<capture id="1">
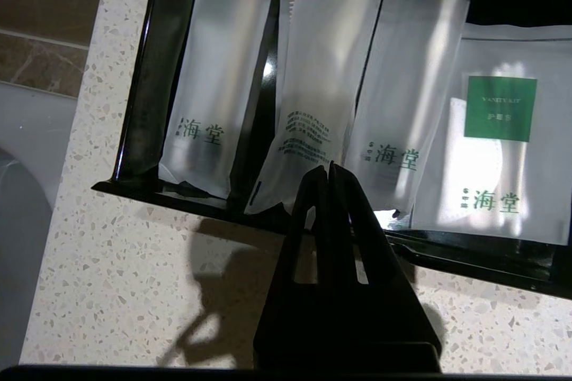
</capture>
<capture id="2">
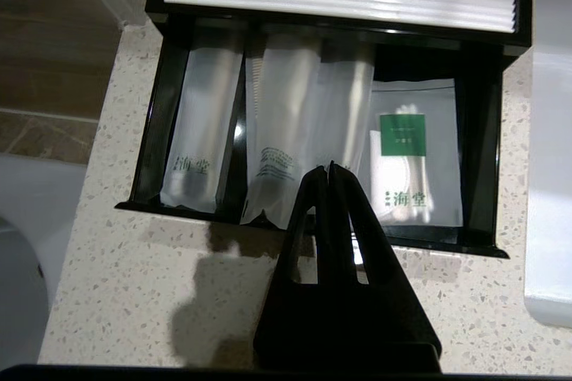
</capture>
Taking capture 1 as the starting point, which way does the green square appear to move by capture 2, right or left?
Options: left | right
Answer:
left
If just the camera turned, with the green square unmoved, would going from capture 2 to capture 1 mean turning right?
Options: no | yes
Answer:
no
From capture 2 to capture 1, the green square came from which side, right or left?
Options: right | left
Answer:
left
